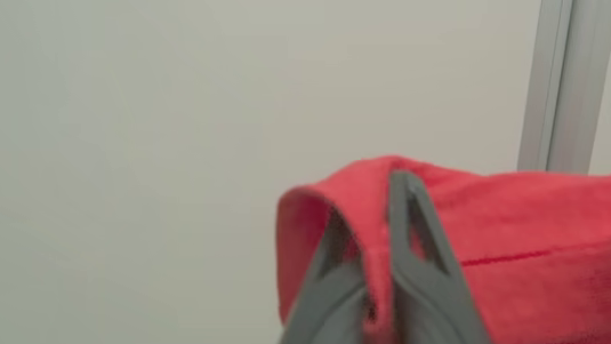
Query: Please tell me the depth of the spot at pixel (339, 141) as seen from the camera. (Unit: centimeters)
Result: 44.0 centimeters
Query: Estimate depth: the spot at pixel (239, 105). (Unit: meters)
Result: 0.432 meters
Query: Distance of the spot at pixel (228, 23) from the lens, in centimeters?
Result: 41.8 centimeters
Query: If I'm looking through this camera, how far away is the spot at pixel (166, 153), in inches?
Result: 17.3 inches
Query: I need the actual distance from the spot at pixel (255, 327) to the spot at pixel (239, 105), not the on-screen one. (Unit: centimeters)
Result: 18.3 centimeters
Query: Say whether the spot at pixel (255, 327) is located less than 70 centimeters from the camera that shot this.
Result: Yes
